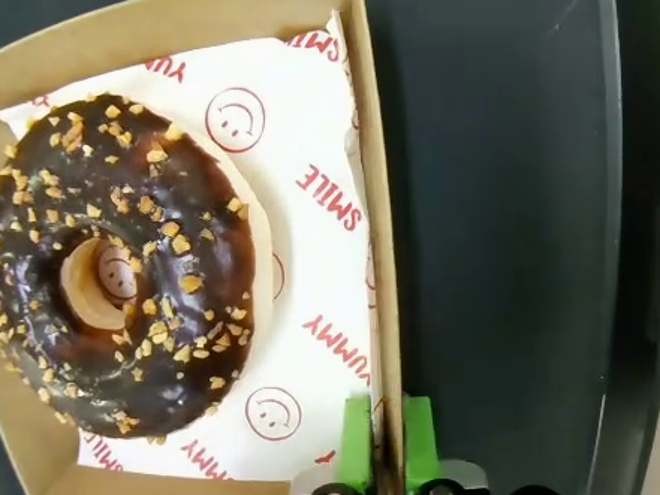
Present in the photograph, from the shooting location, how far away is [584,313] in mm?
144

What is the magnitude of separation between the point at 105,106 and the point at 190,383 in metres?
0.071

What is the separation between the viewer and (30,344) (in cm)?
13.2

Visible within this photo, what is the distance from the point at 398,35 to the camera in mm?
139

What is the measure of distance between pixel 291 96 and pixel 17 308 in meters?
0.093

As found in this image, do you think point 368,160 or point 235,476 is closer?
point 368,160

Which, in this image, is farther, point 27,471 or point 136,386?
point 27,471

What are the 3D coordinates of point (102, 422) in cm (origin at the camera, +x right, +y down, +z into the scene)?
(-6.2, 4.7, 13.3)

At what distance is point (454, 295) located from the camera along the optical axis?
0.492 ft

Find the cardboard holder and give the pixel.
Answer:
[370,226]

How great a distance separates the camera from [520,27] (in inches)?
5.22

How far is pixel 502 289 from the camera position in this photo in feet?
0.483

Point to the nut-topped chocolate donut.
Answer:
(118, 287)

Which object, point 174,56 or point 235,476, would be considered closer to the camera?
point 174,56

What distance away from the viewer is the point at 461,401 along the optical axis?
15.6 centimetres

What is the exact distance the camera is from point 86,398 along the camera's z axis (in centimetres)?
13.2

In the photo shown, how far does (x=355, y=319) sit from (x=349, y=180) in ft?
0.122

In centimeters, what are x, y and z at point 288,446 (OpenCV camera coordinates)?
(-1.3, 6.0, 15.5)

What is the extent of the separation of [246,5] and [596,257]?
11.4 cm
